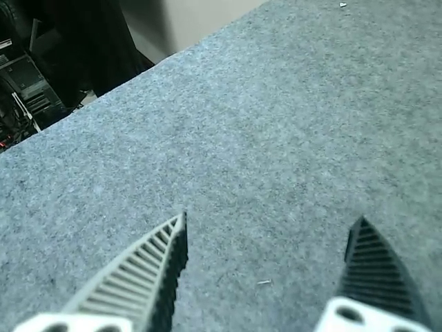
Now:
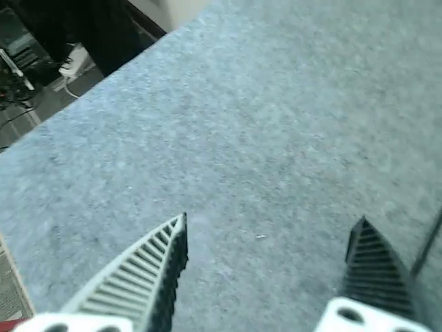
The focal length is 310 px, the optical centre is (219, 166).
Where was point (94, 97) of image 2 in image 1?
[79, 118]
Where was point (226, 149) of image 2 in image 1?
[223, 173]
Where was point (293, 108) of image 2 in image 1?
[303, 129]
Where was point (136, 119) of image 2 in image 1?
[122, 140]
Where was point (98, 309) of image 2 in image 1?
on the gripper
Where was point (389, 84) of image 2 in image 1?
[417, 105]
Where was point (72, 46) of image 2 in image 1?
[85, 93]
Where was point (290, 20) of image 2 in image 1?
[299, 43]
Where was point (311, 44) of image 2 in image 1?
[322, 65]
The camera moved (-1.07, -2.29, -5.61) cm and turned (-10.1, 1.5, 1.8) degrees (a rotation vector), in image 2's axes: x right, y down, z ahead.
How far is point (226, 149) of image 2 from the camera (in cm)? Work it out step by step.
In image 1: (223, 173)
Lens distortion: small
Without the rotation = (223, 173) rotated by (10.1, -1.5, -1.8) degrees = (214, 118)
Shift in y = 118 - 149 = -31 px
Pixels from centre = 118 - 166 = -48 px
Depth = (focal length * move down - pixels from centre * move ahead) / shift = (310 * (-2.29) - (-48) * (-5.61)) / (-31) = (-709.9 - 269.28) / (-31) = -979.18 / (-31) = 31.6 cm
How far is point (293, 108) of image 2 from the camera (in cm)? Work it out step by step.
In image 1: (303, 129)
Lens distortion: small
Without the rotation = (303, 129) rotated by (10.1, -1.5, -1.8) degrees = (295, 70)
Shift in y = 70 - 108 = -38 px
Pixels from centre = 70 - 166 = -96 px
Depth = (focal length * move down - pixels from centre * move ahead) / shift = (310 * (-2.29) - (-96) * (-5.61)) / (-38) = (-709.9 - 538.56) / (-38) = -1248.46 / (-38) = 32.9 cm
